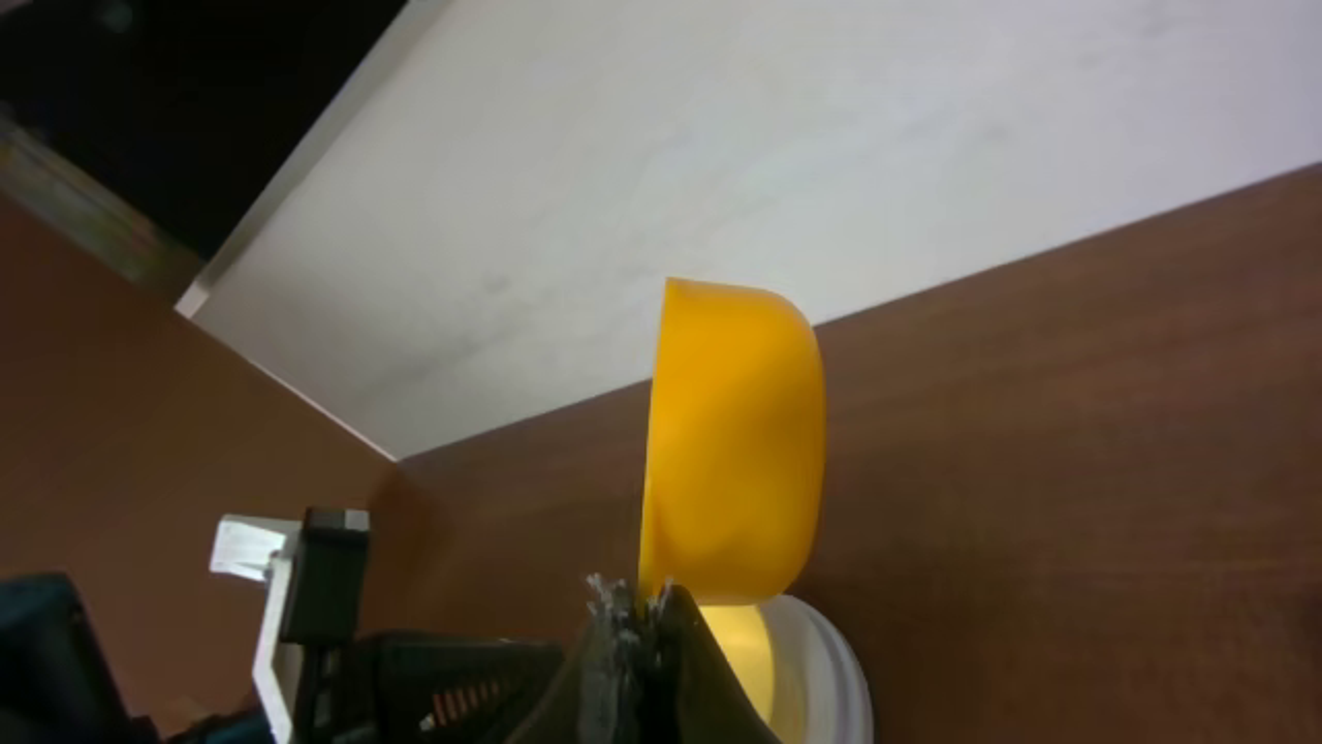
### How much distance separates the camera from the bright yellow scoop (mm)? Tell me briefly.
The estimated depth of the bright yellow scoop from the camera is 107 mm.

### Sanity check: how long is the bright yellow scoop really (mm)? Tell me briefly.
A ruler laid along the bright yellow scoop would read about 54 mm.

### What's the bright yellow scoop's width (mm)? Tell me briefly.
From the image, the width of the bright yellow scoop is estimated at 29 mm.

